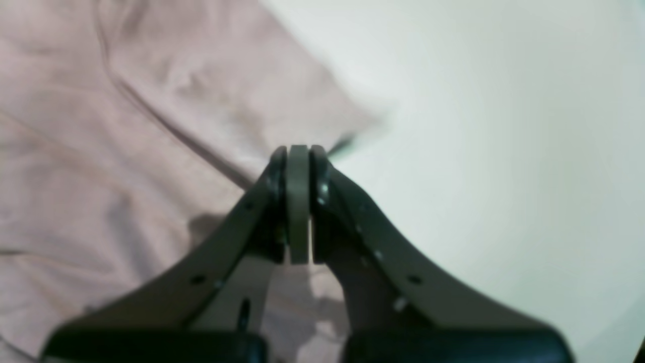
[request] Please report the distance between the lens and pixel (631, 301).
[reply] around 9.6 inches
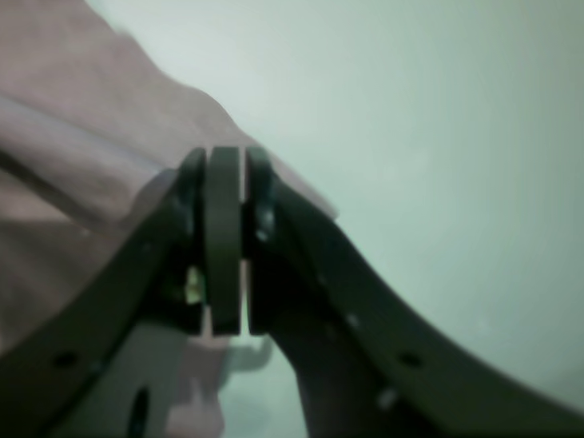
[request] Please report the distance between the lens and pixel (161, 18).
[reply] around 7.7 inches
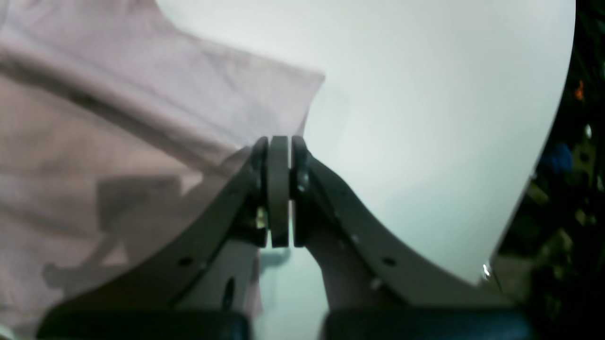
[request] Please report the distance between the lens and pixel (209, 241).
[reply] around 2.5 inches
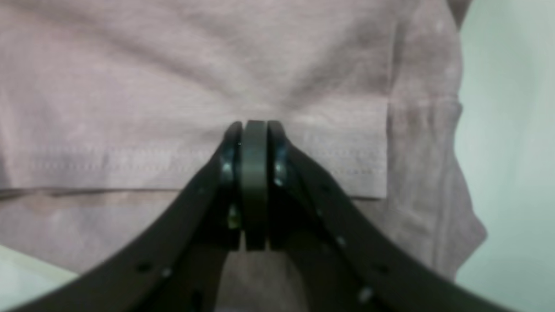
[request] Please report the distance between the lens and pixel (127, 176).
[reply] around 4.8 inches
